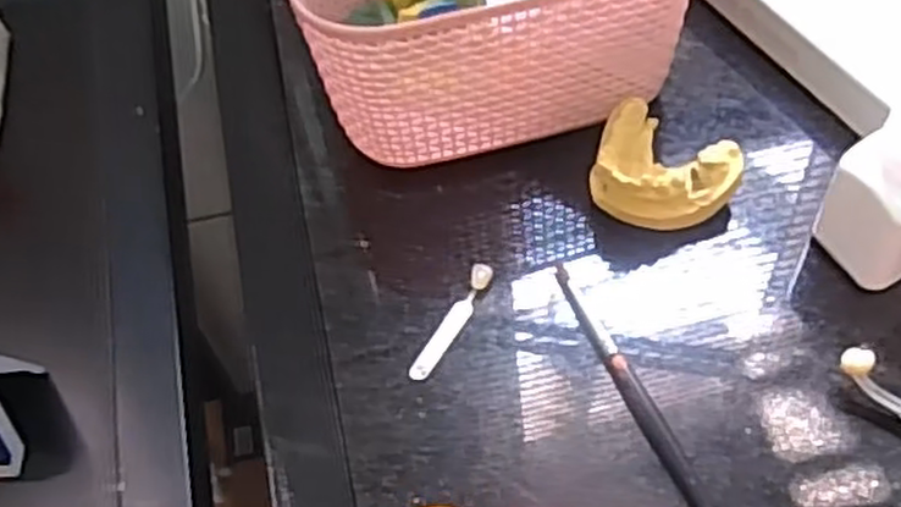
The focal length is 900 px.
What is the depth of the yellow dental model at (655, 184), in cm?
38.1
